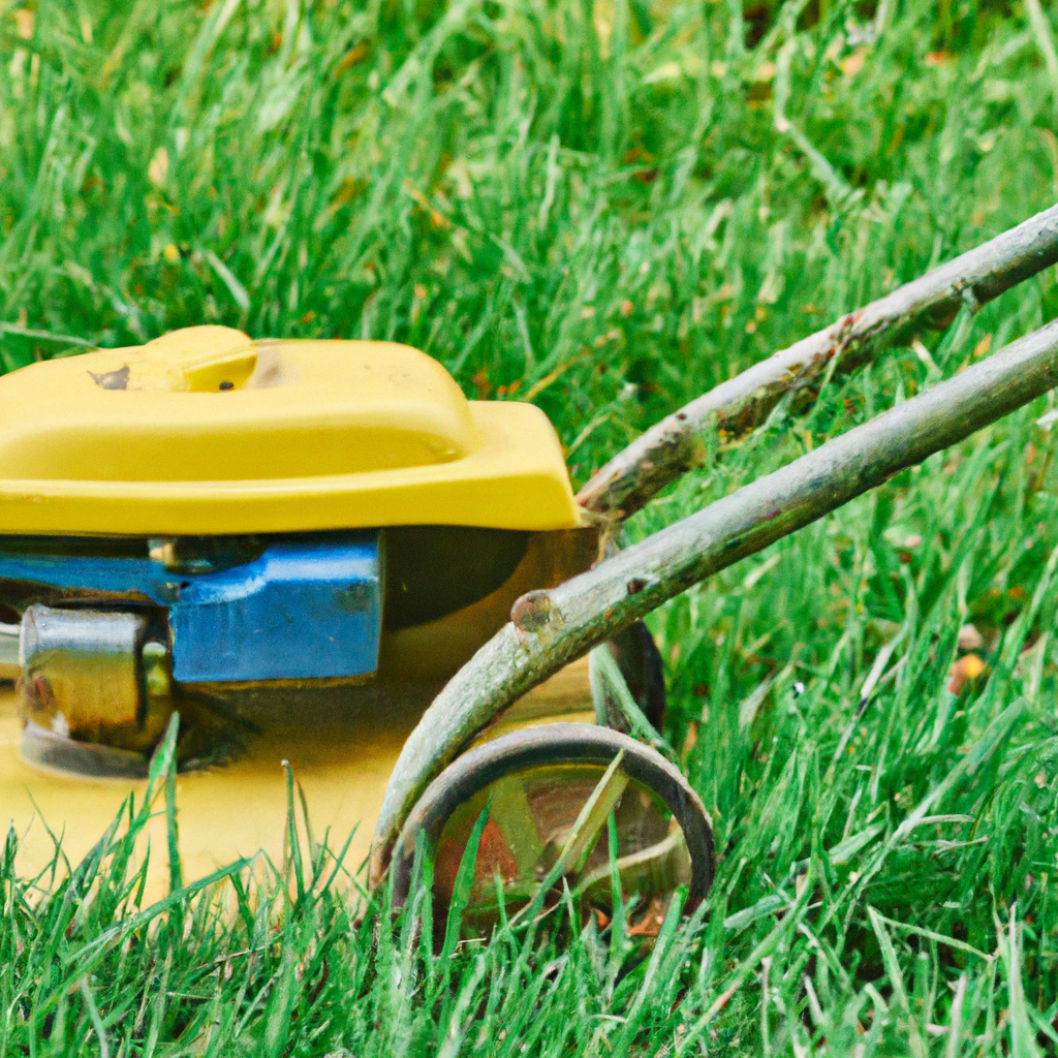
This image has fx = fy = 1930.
Query: Estimate the distance from the camera to the chrome cylinder. Measure in mm.
Result: 1187 mm.
Query: Estimate the distance from the camera to the blue metal component near [282, 616]. Measure in mm.
Result: 1168 mm.
Query: Estimate the distance from the camera to the rear wheel near [562, 828]. Measure in mm.
Result: 1143 mm.
Query: Estimate the distance from the camera to the spot at [385, 433]. Measure in mm.
Result: 1158 mm.
